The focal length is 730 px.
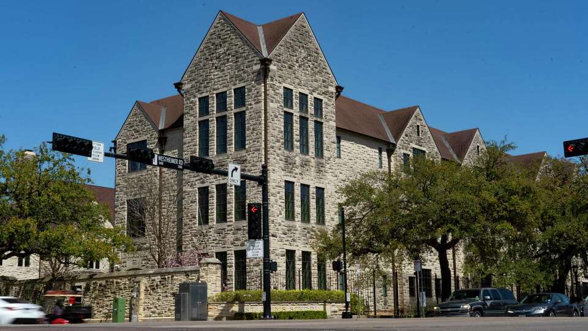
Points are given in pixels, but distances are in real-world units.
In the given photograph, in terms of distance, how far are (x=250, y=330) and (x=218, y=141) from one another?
2632 cm

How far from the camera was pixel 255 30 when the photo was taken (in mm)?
43031

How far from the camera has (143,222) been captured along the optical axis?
45188mm

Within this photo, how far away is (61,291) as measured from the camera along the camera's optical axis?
35094 millimetres

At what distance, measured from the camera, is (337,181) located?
144ft

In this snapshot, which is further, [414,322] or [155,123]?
[155,123]

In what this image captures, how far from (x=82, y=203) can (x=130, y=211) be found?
6.05 metres

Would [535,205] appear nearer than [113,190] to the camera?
Yes

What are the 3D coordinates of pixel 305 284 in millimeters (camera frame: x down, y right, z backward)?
(6505, 656, -39906)

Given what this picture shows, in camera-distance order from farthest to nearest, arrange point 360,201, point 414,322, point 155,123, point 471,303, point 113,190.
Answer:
point 113,190
point 155,123
point 360,201
point 471,303
point 414,322

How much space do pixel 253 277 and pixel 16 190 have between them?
1330 centimetres

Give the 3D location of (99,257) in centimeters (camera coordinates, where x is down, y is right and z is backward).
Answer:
(487, -1027, -3841)

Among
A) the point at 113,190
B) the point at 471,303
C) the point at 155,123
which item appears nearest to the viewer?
the point at 471,303

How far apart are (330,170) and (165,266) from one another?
11.2 m

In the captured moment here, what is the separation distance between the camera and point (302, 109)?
137ft

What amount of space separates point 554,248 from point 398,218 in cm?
1272

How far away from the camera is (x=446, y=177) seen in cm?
3766

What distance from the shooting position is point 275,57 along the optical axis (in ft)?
131

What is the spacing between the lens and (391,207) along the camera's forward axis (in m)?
37.4

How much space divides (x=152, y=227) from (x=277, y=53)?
13090 mm

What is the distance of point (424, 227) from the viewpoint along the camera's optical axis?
36.3 metres

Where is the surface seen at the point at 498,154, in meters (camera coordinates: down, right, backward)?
(-0.67, 12.18, -43.22)

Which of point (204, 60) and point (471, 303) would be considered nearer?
point (471, 303)
